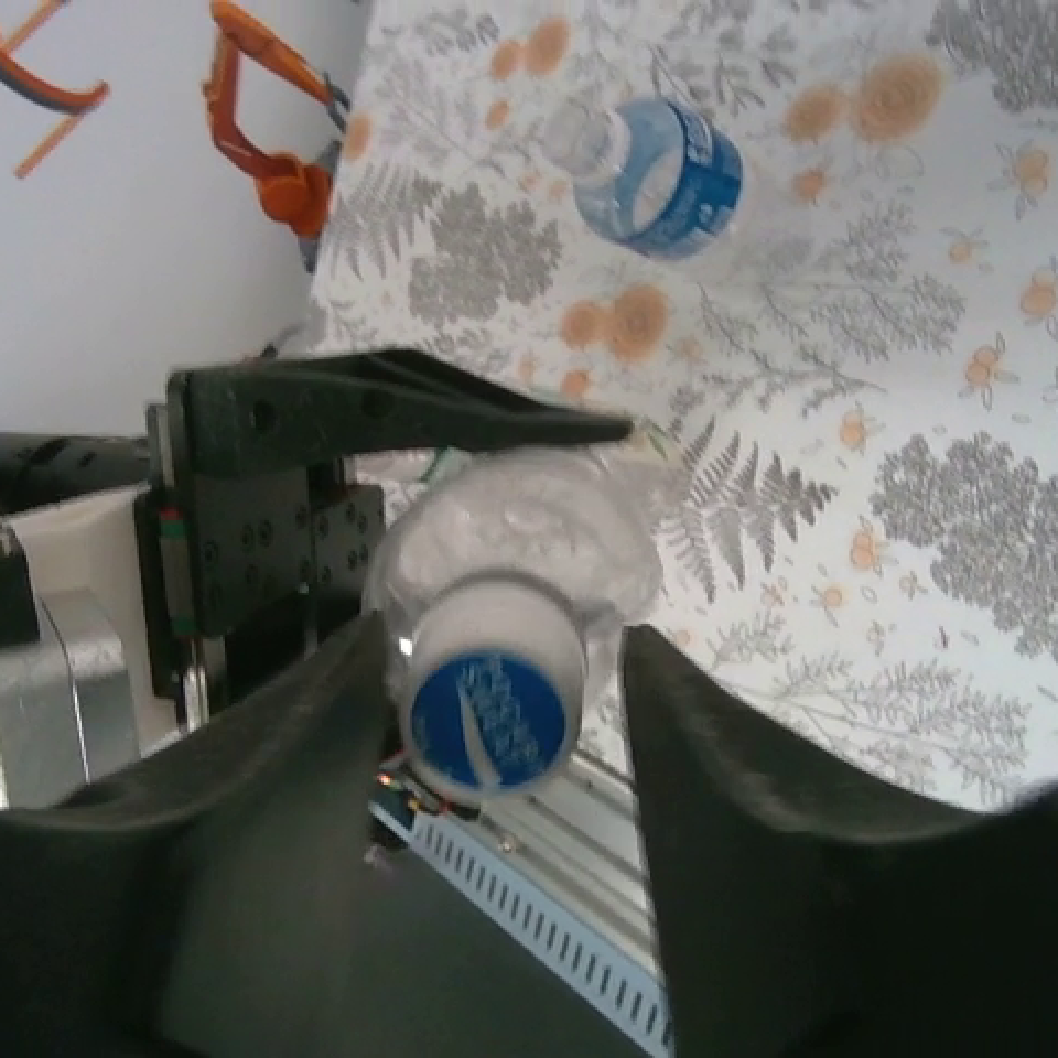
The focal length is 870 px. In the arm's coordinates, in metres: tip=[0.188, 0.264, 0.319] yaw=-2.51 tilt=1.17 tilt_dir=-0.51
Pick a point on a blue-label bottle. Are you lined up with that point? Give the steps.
Blue-label bottle: pixel (660, 177)
Where the gripper would land if lowered straight down: (503, 637)
Gap right in the picture ≈ -0.092 m, after correcting for the viewing angle (in raw pixels, the point is right of the landing spot)
Gap up in the picture ≈ 0.193 m
Picture right, in the arm's axes = (cos(yaw), sin(yaw)) = (cos(-2.51), sin(-2.51)) = (-0.807, -0.590)
Picture up, in the arm's axes = (-sin(yaw), cos(yaw)) = (0.590, -0.807)
Move = gap right × picture right + gap up × picture up = -0.092 × (-0.807, -0.590) + 0.193 × (0.590, -0.807) = (0.188, -0.101) m
Goal = tip + move = (0.188, 0.264) + (0.188, -0.101) = (0.376, 0.163) m
Length of the move = √(0.188² + (-0.101)²) = 0.213 m
Lined up (within 0.02 m)? 0.213 ≥ 0.02, so no
